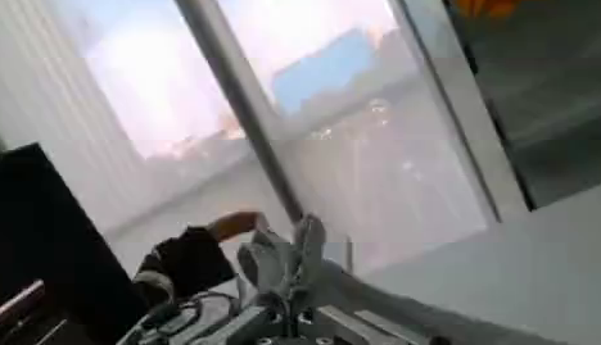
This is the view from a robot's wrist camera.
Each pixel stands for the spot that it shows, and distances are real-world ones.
Distance (pixel 270,166, pixel 505,271): 1.4 m.
depth order pixel 523,22 vs pixel 82,162 - farther: Pixel 82,162.
distance camera to pixel 9,268: 0.5 m.
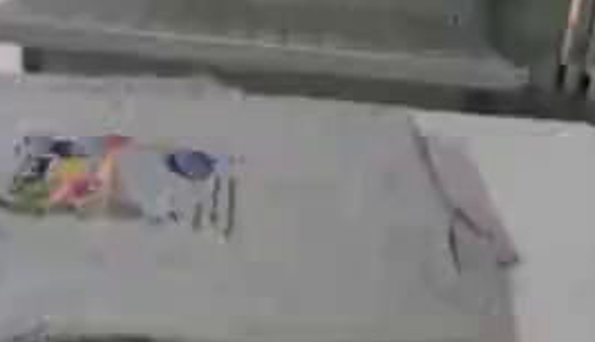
Distance (pixel 1,251, pixel 452,25): 1.3 m.
depth order pixel 470,77 vs pixel 517,305 - farther: Pixel 470,77.
distance camera to pixel 173,25: 1.3 m.
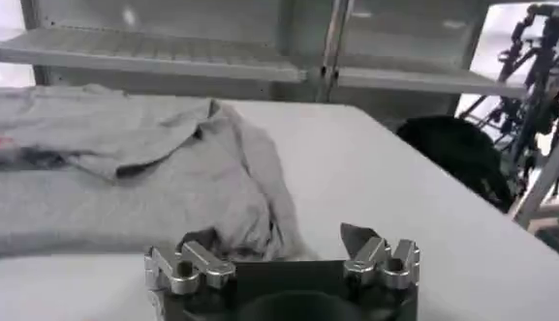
Distance (pixel 86,131, pixel 508,139): 1.9 m.
depth order pixel 524,102 vs pixel 122,12 - farther: Pixel 524,102.
distance camera to pixel 454,11: 1.5 m.
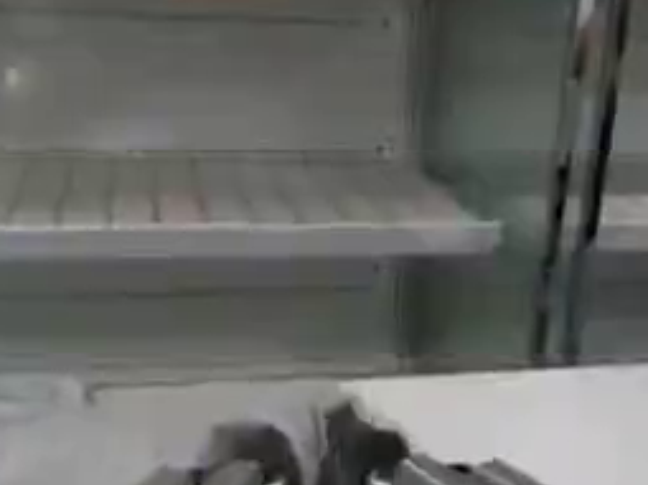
Distance (pixel 194,361, pixel 316,13): 0.6 m.
depth order pixel 390,31 vs pixel 534,57 - farther: Pixel 390,31.
distance camera to pixel 331,275: 1.4 m.
